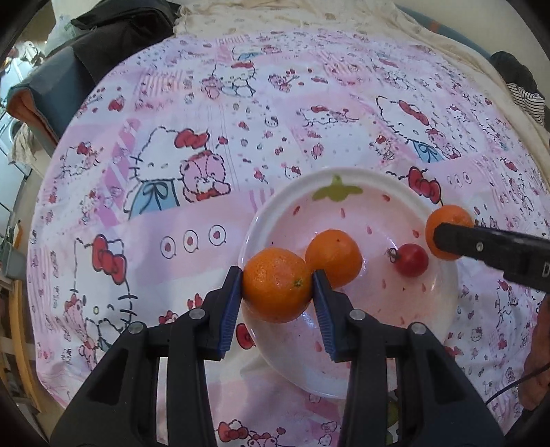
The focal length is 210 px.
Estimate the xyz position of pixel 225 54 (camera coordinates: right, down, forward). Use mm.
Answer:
(-110, -357, 343)

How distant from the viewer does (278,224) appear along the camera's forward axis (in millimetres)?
173

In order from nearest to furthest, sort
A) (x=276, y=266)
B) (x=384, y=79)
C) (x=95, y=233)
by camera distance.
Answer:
(x=276, y=266) → (x=95, y=233) → (x=384, y=79)

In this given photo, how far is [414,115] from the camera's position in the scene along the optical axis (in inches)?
9.76

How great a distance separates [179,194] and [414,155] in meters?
0.255

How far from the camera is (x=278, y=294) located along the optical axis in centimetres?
9.9

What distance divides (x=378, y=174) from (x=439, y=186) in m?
0.085

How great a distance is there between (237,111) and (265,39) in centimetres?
38.8

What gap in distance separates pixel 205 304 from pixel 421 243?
0.199 meters

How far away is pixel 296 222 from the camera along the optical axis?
7.12 inches

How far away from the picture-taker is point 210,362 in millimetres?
132

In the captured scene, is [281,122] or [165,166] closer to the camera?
[165,166]

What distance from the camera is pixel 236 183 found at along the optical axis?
0.182 meters

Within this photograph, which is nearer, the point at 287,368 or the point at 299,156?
the point at 287,368

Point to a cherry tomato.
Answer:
(411, 260)

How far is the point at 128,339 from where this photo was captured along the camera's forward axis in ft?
0.179

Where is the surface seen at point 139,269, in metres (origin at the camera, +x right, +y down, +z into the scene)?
(-0.113, 0.040, 0.144)

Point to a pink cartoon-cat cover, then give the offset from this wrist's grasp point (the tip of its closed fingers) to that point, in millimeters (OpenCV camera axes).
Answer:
(172, 172), offset (-99, -81, 50)

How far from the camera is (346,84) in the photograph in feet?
0.924
